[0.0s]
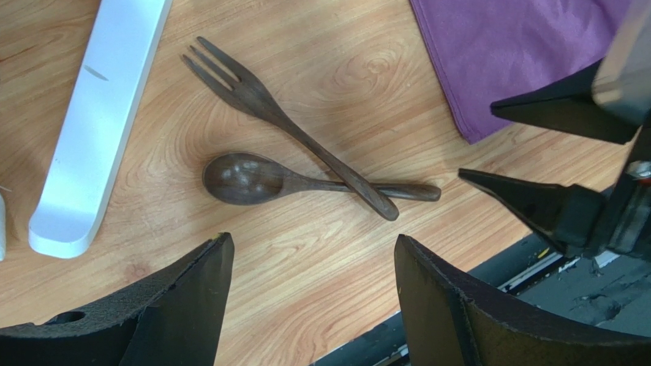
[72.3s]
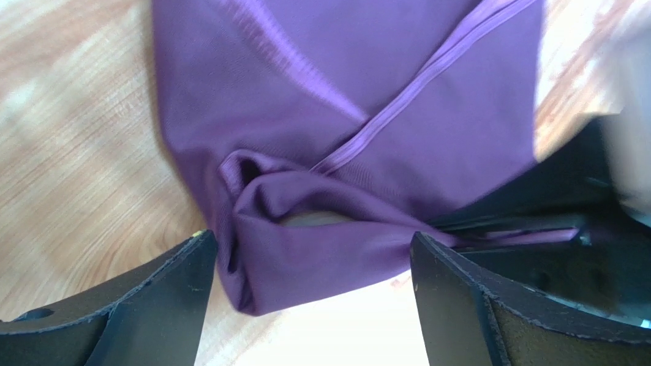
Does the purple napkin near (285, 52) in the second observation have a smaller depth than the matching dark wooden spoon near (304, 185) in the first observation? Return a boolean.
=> true
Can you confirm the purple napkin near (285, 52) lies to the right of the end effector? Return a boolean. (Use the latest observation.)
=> false
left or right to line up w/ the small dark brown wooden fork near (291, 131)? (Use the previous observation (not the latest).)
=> left
